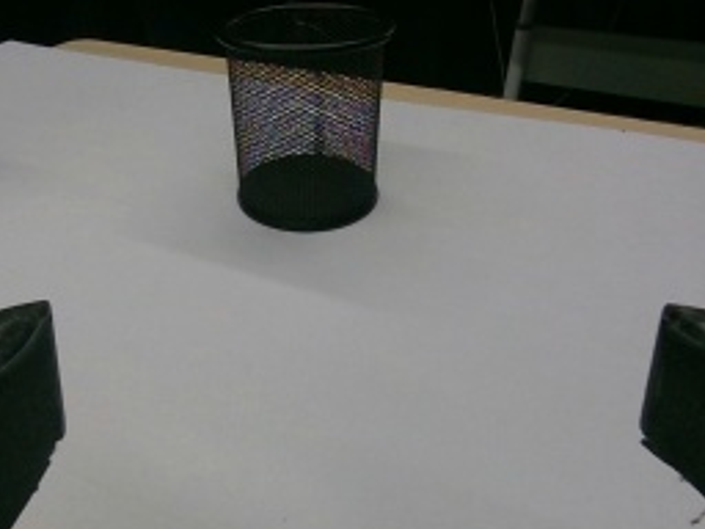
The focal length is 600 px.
<question>Estimate how far from the lens the surface at x=494, y=56 is.
a. 35.8 centimetres
b. 61.9 centimetres
c. 107.2 centimetres
d. 185.4 centimetres</question>
<answer>d</answer>
<question>Check whether the distance from the camera to the surface at x=612, y=196 exceeds 20 centimetres.
a. No
b. Yes</question>
<answer>b</answer>
<question>the surface at x=108, y=296 further than 70 centimetres from cam
a. Yes
b. No</question>
<answer>b</answer>
